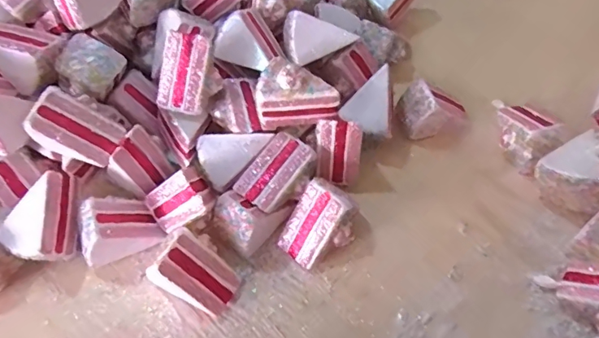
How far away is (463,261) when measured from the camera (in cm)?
53.9

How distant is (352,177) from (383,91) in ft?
0.364

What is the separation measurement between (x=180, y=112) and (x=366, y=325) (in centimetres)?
31.9

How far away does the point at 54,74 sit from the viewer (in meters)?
0.583

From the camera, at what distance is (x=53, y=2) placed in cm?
60.0

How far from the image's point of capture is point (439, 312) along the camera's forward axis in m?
0.516

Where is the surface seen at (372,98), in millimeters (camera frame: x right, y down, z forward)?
(90, -87, 580)

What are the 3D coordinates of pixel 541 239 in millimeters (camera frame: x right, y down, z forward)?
(279, 81, 549)

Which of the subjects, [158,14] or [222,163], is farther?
[158,14]

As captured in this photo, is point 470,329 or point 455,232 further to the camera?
point 455,232

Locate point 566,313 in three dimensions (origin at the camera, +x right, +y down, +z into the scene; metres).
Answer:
(0.282, 0.151, 0.509)

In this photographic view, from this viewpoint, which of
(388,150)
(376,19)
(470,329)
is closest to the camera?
(470,329)

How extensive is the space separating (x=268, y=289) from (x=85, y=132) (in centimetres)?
26.4

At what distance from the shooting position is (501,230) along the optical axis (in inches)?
21.84

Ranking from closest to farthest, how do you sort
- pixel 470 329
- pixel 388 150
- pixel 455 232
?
pixel 470 329 < pixel 455 232 < pixel 388 150

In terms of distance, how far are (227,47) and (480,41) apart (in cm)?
41.8

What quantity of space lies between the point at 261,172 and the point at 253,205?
0.127ft

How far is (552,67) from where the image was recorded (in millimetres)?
720

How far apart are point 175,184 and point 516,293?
1.264 ft

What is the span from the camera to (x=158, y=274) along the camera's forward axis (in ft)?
1.611

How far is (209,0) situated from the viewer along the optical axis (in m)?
0.642

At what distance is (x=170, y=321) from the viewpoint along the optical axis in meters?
0.526
